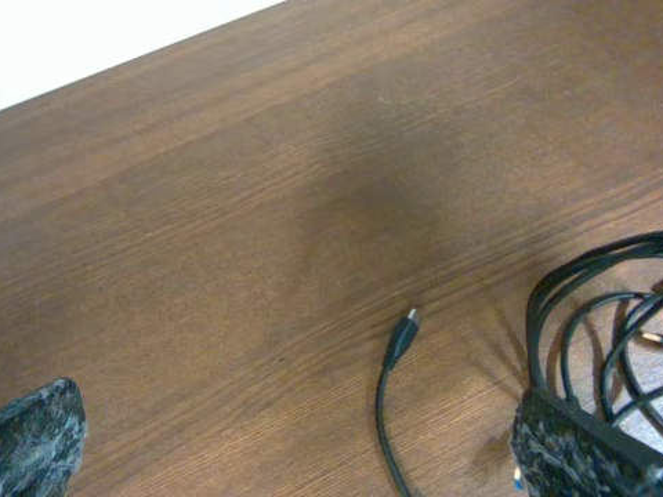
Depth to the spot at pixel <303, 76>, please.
It's 495 mm away.
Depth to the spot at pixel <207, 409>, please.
It's 349 mm away.
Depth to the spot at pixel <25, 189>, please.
It's 438 mm away.
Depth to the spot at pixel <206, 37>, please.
It's 524 mm away.
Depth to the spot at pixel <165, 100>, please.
It's 485 mm away.
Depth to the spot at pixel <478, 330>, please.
It's 375 mm away.
